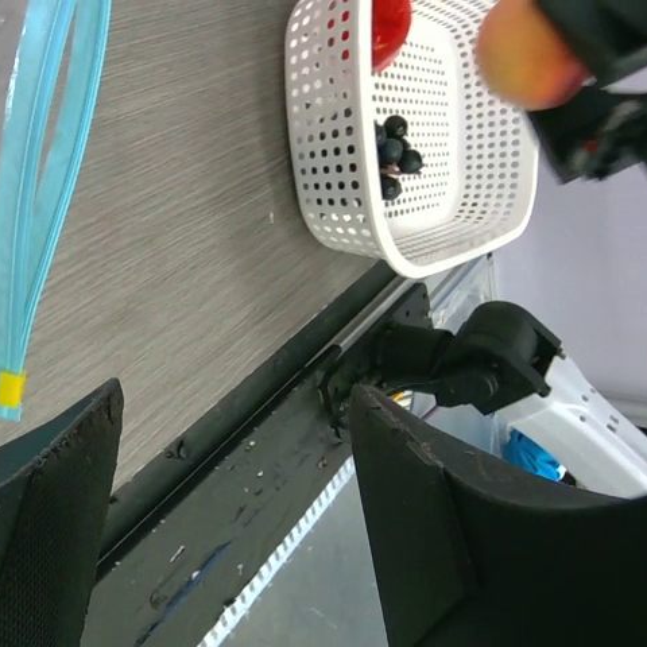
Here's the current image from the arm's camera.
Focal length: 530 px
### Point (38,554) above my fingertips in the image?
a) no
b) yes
a) no

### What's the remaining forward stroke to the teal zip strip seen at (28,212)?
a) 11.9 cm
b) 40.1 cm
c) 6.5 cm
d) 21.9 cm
c) 6.5 cm

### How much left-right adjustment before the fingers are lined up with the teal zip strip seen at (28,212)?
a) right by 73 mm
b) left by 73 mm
b) left by 73 mm

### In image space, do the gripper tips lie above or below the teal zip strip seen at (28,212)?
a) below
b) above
a) below

